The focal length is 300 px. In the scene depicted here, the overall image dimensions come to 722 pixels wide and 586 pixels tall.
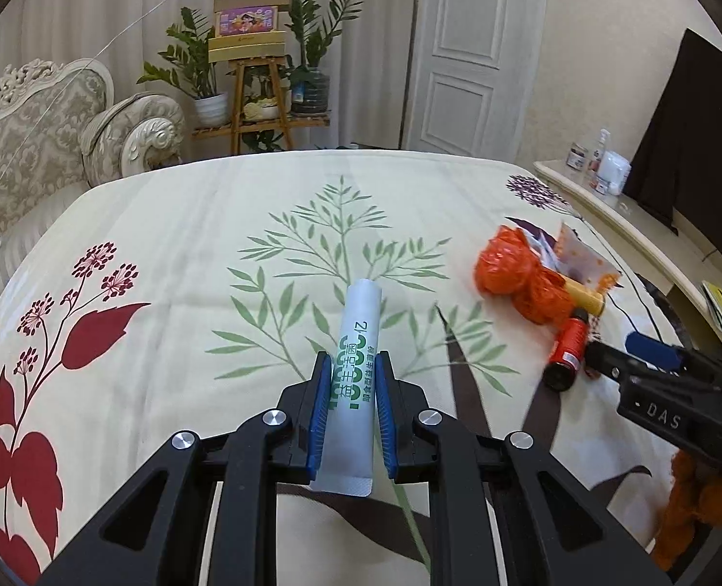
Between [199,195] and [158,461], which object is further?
[199,195]

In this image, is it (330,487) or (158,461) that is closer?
(158,461)

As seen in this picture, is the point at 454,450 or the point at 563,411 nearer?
the point at 454,450

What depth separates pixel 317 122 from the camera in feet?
3.558

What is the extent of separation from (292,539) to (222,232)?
9.37 inches

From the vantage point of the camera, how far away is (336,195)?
11.73 inches

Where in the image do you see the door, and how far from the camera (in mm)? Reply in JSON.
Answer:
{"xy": [469, 62], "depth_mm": 1332}

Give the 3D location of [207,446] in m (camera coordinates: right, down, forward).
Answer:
(-0.043, 0.043, 0.068)

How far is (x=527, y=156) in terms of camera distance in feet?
4.514

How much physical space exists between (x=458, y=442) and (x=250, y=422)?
0.057 meters

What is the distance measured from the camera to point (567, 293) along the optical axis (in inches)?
7.31

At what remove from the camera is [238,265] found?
0.212m

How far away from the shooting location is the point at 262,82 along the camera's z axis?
0.927 m

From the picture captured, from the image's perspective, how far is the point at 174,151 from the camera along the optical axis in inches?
29.82

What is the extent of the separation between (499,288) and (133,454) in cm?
24.2

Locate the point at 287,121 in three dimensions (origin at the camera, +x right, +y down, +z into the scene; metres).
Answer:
(-0.297, -0.700, 1.048)

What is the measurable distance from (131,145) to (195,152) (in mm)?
869

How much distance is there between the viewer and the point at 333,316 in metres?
0.186
